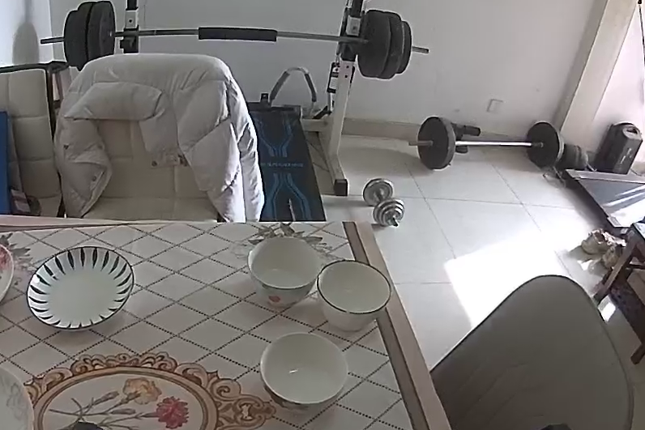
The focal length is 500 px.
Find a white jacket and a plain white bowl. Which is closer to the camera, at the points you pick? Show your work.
White jacket: at (186, 104), depth ≈ 125.5 cm
Plain white bowl: at (304, 368), depth ≈ 69.1 cm
Depths: 69.1 < 125.5
Closer: plain white bowl
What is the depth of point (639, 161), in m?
3.061
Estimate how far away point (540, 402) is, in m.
0.744
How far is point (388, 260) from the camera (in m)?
2.031
